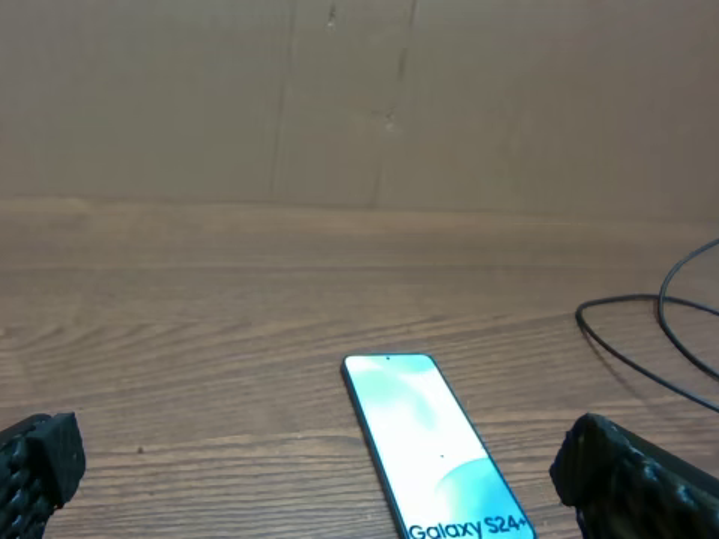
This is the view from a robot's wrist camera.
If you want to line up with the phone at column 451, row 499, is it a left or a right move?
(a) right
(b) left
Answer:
a
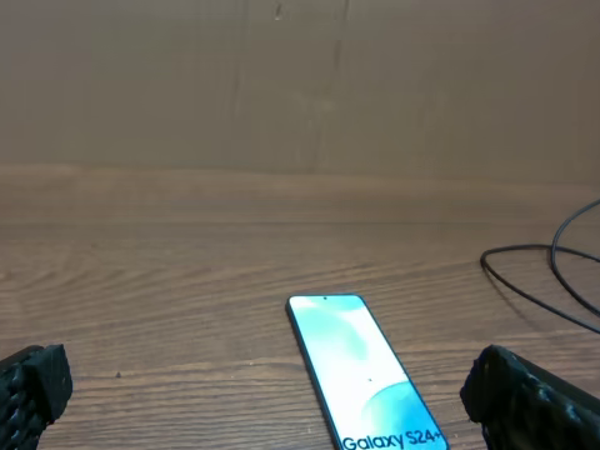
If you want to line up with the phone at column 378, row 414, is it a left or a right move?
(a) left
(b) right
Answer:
b
